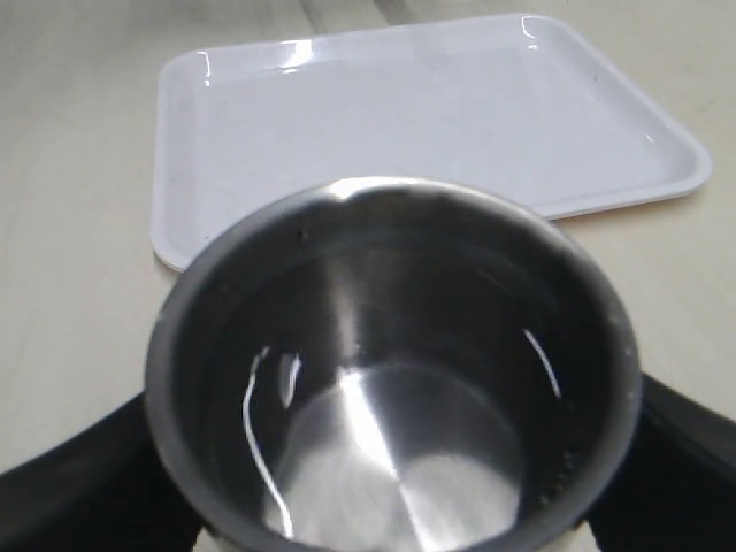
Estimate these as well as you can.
Question: What depth would a depth sensor at the camera report for pixel 424,406? A rough figure will do. Use a full sentence.
Answer: The scene depth at pixel 424,406 is 12 centimetres.

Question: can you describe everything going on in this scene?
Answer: a shiny metal cup or bowl sits up close in front of the camera, with its open top showing the reflective inside. behind it there's a white rectangular tray with rounded corners on a pale surface. dark gripper parts show at the lower left and right edges.

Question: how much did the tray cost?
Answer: there's no way to tell its price from the photo.

Question: Pixel 714,331 or pixel 235,125, farther from camera? Use a full sentence.
Answer: As for pixel 714,331 and pixel 235,125, the farther away is pixel 235,125.

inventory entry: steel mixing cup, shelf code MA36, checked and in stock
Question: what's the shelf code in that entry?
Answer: it's MA36

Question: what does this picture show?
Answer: it's a close view of a round metal container held near dark gripper fingers, with a white tray on a light surface behind it.

